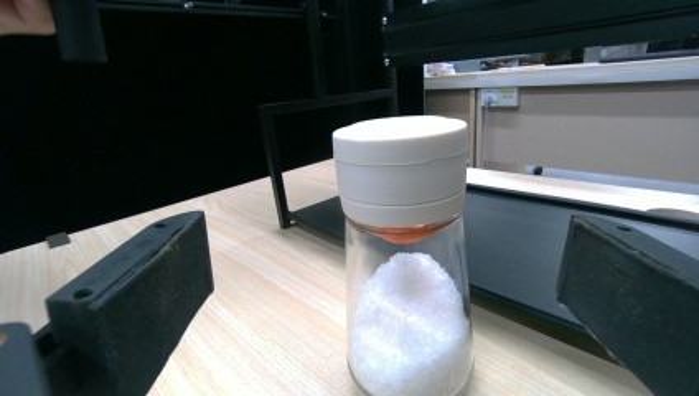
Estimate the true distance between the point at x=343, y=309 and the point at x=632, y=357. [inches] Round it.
Best guess: 8 in.
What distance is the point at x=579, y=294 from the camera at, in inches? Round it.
Somewhere near 3 in.
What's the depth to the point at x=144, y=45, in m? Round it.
Roughly 1.16 m.
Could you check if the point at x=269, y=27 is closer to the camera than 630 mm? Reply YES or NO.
NO
